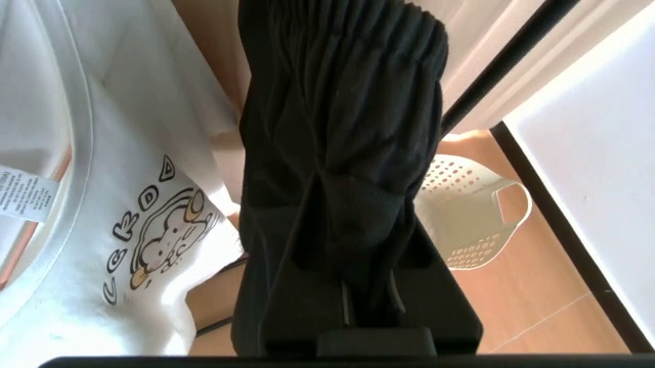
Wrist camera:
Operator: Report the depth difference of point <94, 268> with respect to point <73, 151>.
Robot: 6.4 centimetres.
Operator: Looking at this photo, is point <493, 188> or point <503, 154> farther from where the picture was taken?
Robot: Point <503, 154>.
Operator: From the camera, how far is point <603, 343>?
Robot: 132.1 centimetres.
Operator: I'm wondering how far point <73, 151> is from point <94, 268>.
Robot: 12.7 centimetres.
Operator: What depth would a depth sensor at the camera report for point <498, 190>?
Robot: 116.9 centimetres.
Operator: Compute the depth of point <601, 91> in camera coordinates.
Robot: 117.5 centimetres.
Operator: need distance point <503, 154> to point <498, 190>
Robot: 60.5 centimetres.
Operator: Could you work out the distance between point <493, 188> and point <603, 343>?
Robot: 82.9 centimetres.
